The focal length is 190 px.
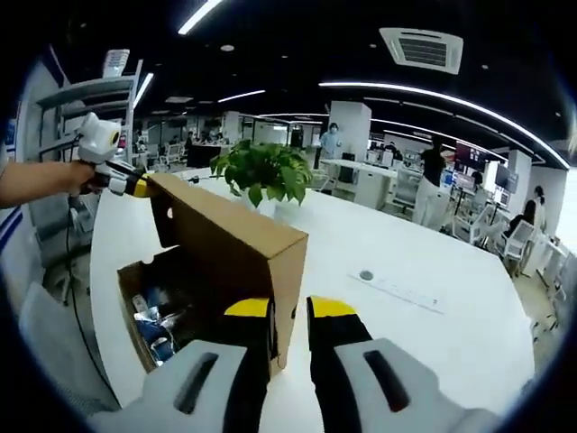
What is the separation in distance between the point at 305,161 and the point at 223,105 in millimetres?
6693

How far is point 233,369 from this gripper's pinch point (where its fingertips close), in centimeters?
8.8

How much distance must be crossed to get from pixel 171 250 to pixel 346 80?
4424 mm

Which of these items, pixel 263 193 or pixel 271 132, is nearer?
pixel 263 193

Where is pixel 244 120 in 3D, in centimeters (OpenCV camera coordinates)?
(-152.1, -316.4, 580.8)

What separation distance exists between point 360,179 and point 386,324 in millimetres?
2984

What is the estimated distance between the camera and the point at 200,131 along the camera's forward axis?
574.3 centimetres

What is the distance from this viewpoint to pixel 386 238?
0.657 metres

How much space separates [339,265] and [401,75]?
390.1 centimetres

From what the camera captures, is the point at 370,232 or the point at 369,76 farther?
the point at 369,76

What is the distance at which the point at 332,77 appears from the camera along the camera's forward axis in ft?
11.126

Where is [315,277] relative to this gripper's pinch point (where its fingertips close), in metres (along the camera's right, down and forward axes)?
(0.051, 0.100, 0.315)

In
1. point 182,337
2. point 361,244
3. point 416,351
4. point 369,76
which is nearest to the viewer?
point 182,337

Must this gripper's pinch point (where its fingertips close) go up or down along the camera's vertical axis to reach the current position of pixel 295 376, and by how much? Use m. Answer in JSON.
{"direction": "down", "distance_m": 0.190}

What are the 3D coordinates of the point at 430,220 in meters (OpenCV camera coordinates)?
(2.080, 0.106, 2.246)

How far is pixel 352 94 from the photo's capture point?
4363 millimetres

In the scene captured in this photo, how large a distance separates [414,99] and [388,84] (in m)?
1.211

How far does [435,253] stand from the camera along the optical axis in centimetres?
56.4

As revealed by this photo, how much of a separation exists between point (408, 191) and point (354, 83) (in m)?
2.562

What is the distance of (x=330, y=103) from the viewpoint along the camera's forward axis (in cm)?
524.8

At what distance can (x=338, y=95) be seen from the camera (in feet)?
15.276

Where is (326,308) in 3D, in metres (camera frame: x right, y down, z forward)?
(0.020, 0.051, 0.092)

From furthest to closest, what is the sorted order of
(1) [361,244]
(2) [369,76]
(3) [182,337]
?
1. (2) [369,76]
2. (1) [361,244]
3. (3) [182,337]

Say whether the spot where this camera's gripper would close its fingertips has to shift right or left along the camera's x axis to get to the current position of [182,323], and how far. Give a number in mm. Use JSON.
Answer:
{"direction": "left", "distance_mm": 171}

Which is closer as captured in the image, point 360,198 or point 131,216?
point 131,216

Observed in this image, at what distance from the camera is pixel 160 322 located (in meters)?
0.196

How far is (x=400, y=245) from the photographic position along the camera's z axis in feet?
1.993
